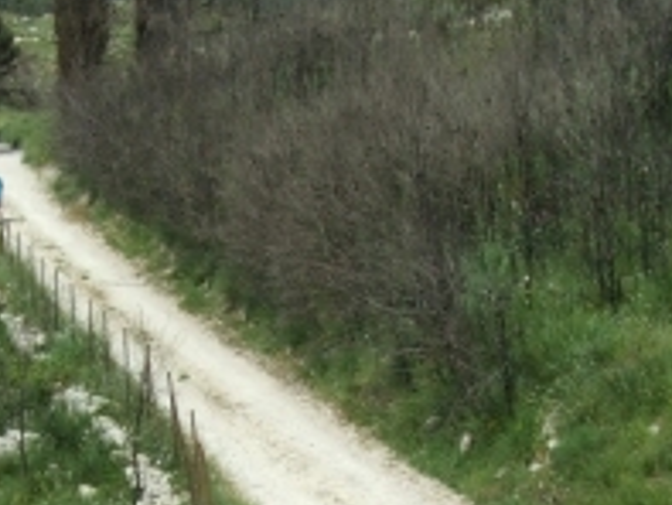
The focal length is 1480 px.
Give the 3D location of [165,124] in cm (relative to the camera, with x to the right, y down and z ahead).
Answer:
(-379, -284, 3272)

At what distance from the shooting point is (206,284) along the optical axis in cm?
2819

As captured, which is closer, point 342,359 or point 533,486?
point 533,486

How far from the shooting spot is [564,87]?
22.2m

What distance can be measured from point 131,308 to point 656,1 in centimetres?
1108

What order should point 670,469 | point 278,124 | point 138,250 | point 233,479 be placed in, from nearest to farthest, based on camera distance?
point 670,469 < point 233,479 < point 278,124 < point 138,250

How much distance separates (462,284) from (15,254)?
13.9m

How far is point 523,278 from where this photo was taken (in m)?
20.6

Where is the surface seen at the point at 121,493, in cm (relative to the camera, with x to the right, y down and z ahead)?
(-267, 298, 1831)

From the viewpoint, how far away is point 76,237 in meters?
34.6

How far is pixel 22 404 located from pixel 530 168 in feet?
27.5

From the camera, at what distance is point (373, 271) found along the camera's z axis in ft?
69.3

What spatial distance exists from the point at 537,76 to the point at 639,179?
3.71m

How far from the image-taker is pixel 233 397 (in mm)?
22171

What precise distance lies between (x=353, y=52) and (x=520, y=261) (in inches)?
392

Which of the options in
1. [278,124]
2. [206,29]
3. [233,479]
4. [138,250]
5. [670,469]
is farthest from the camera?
[206,29]

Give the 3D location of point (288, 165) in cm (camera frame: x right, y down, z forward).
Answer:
(-81, -146, 2485)

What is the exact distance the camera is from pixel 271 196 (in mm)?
24720

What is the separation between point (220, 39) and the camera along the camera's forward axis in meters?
35.6

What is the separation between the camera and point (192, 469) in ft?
54.2

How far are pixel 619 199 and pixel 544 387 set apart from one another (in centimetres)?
363

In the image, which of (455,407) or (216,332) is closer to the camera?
(455,407)

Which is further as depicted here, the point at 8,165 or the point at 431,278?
the point at 8,165
